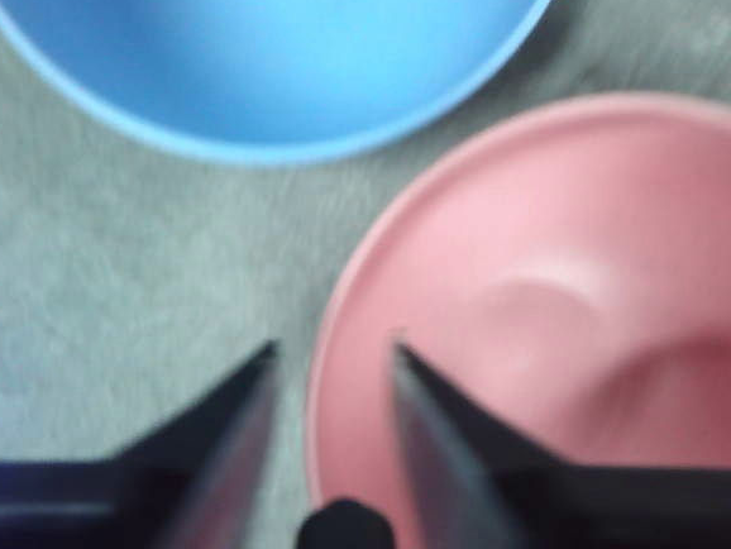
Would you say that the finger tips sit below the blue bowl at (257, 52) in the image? yes
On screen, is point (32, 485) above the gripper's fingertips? no
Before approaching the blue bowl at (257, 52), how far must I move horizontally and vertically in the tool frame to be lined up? left 2.6 cm, up 6.3 cm
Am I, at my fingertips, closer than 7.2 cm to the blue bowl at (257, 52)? no
